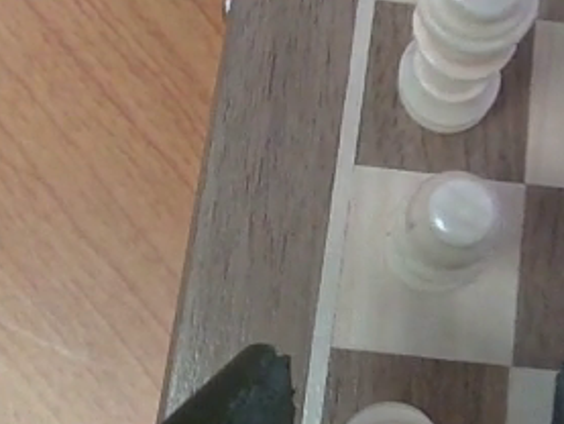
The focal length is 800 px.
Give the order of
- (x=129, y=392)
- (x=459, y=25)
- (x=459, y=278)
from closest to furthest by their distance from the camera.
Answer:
(x=459, y=25) → (x=459, y=278) → (x=129, y=392)

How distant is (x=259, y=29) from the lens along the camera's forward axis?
143mm

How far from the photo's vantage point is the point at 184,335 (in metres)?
0.14

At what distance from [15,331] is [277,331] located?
0.06 m

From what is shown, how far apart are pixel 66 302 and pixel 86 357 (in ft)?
0.04

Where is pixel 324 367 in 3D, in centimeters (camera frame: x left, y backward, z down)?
(-0.7, -13.4, 2.5)

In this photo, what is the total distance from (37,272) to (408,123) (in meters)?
0.08

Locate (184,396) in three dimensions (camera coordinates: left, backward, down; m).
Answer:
(0.015, -0.136, 0.029)

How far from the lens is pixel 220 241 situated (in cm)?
13.9

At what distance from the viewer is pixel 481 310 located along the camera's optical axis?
0.13 m

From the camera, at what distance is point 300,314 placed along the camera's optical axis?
13.6 cm

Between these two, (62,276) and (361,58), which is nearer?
(361,58)

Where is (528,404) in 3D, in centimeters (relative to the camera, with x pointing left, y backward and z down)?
(-4.0, -13.0, 3.1)

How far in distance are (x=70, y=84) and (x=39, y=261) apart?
3.6cm

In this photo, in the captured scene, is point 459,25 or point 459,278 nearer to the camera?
point 459,25

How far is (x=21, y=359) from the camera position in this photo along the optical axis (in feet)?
0.54

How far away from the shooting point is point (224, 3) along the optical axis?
166 mm

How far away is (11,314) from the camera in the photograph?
166mm

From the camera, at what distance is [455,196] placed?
0.09 metres

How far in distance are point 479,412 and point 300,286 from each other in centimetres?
3.6

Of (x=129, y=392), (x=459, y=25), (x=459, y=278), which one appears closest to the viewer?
(x=459, y=25)

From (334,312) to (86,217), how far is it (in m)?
0.06
